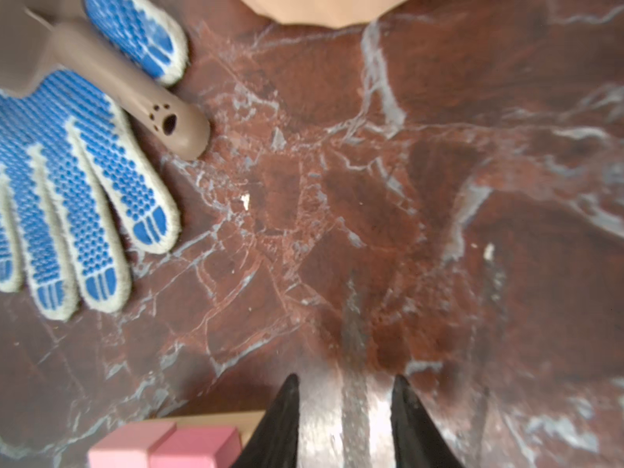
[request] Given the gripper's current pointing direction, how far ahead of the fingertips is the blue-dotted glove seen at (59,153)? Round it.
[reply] Approx. 8 cm.
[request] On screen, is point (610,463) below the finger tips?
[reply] Yes.
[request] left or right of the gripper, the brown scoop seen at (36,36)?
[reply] Left.
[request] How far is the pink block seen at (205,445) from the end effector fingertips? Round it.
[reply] Approx. 6 cm.
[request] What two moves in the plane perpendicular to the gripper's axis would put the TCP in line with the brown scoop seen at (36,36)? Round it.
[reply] Left by 14 cm, then up by 11 cm.
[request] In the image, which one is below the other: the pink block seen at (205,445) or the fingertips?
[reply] The pink block seen at (205,445).
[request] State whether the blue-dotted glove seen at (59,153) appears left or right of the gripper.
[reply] Left.
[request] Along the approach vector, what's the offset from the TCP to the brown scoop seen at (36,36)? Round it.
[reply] Approx. 9 cm.
